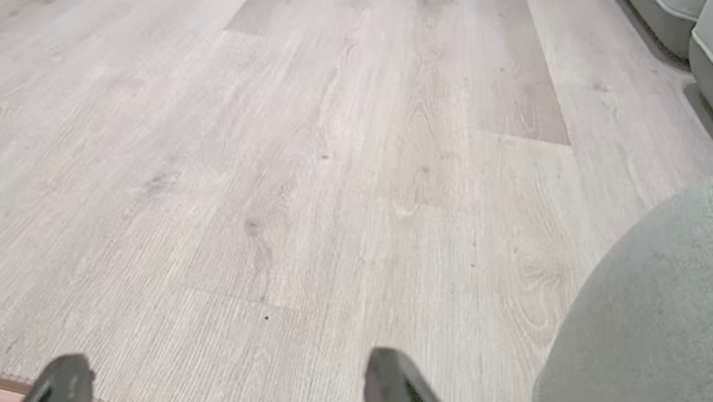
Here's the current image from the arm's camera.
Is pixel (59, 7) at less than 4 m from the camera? Yes
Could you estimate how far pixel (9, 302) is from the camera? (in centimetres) 76.2
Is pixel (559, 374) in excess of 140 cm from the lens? No
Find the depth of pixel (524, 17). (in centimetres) 208.2
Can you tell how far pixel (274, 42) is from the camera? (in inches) 64.6
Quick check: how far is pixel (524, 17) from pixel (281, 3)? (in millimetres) 676
